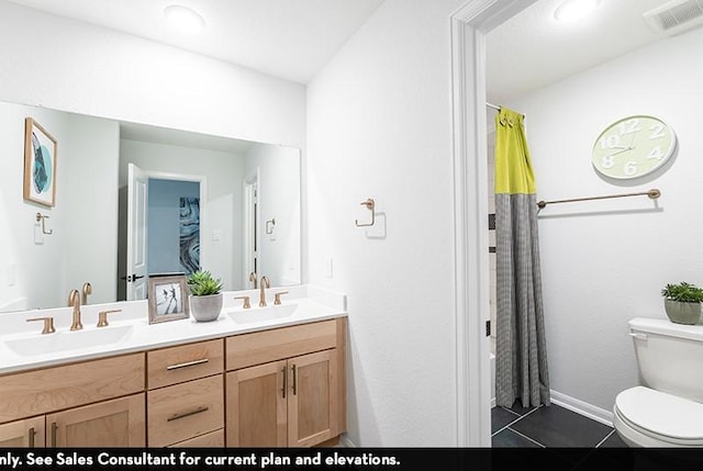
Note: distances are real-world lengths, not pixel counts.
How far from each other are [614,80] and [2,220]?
3508mm

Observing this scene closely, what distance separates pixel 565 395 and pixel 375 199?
2.10 meters

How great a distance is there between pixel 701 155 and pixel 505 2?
5.19 ft

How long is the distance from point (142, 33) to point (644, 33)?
2.85 m

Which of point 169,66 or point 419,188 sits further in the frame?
point 169,66

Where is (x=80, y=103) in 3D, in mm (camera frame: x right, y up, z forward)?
(-1422, 692, 1613)

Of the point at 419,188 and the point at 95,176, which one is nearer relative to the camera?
the point at 419,188

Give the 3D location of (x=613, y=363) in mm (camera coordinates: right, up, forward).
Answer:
(1733, -850, 2031)

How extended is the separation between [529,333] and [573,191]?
1.08 metres

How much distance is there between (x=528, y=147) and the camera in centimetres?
248

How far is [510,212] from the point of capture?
222cm

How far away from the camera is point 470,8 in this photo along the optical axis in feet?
3.66

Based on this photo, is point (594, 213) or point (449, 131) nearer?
point (449, 131)

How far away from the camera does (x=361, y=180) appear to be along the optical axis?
1719 millimetres

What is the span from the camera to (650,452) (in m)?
1.50

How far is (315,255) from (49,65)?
1.73 metres

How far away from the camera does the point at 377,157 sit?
1.60 m

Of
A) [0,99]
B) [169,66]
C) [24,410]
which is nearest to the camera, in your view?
[24,410]

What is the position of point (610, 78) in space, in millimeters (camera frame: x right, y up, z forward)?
(1716, 1042, 2037)

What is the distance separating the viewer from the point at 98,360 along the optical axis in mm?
1206

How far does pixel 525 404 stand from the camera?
2217 mm

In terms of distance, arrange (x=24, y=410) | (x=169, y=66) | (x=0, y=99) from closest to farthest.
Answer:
1. (x=24, y=410)
2. (x=0, y=99)
3. (x=169, y=66)

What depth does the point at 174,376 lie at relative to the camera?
1.35m
